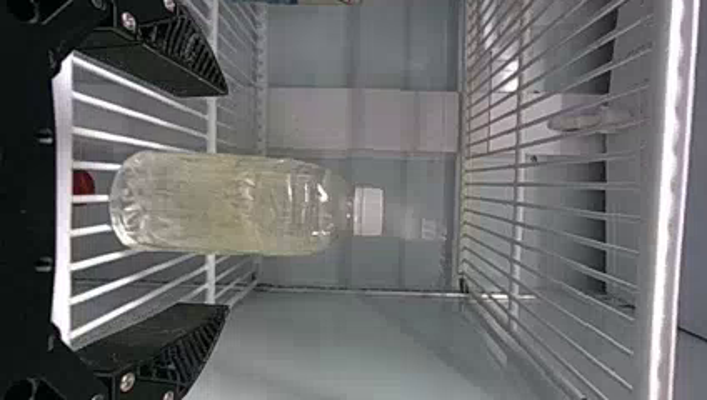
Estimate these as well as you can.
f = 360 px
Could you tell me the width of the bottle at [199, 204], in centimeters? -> Approximately 5.7 centimeters.
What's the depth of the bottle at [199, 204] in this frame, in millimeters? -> Approximately 202 millimeters.
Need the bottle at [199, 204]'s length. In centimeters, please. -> Approximately 13.6 centimeters.
